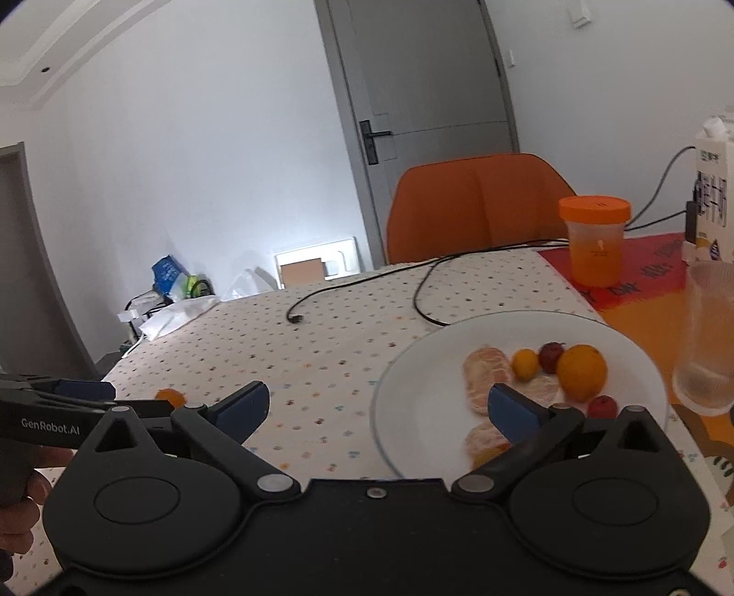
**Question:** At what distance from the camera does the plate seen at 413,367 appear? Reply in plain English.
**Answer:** The plate seen at 413,367 is at a depth of 271 millimeters.

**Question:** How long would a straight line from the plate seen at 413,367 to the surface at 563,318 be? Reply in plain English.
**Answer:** The direct distance between the plate seen at 413,367 and the surface at 563,318 works out to 141 millimeters.

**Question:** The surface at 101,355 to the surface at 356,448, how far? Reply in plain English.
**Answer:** A string stretched from the surface at 101,355 to the surface at 356,448 would measure 3101 millimeters.

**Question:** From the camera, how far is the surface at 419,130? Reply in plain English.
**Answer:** The distance between the lens and the surface at 419,130 is 1568 millimeters.

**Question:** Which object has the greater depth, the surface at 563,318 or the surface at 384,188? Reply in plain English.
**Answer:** Of the surface at 563,318 and the surface at 384,188, the one farther from the camera is the surface at 384,188.

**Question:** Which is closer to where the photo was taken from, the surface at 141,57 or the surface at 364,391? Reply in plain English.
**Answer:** In the depth comparison of the surface at 141,57 and the surface at 364,391, the closer one is the surface at 364,391.

